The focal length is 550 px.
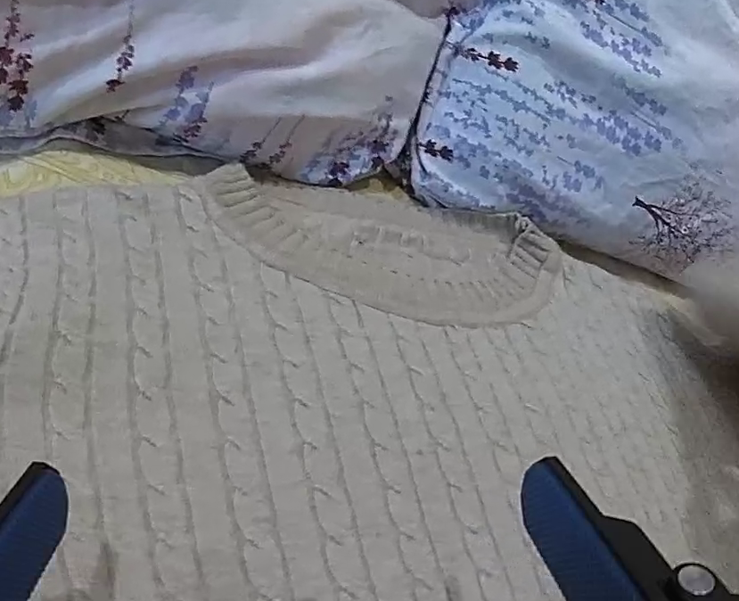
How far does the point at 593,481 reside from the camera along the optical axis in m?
0.234

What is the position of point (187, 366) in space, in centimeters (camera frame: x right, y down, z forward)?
(-6.6, 2.4, 19.1)

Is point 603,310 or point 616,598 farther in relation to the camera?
point 603,310

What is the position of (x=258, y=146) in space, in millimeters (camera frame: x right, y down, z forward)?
(-57, -81, 277)

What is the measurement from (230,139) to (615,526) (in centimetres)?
24.9

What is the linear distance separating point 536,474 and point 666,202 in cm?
32.4

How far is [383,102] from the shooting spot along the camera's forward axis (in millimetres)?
292

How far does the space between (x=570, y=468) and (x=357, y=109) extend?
21.0cm

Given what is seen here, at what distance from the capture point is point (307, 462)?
7.39 inches

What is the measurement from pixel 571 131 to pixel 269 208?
0.192 meters

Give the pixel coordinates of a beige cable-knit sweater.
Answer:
(265, 412)

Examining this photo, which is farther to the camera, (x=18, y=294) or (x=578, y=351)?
(x=578, y=351)

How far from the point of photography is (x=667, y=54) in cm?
30.4

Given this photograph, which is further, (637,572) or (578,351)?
(578,351)

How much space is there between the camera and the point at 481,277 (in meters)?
0.306

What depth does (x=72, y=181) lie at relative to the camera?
23.2 cm

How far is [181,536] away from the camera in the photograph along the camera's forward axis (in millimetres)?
148

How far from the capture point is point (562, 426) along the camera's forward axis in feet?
0.824
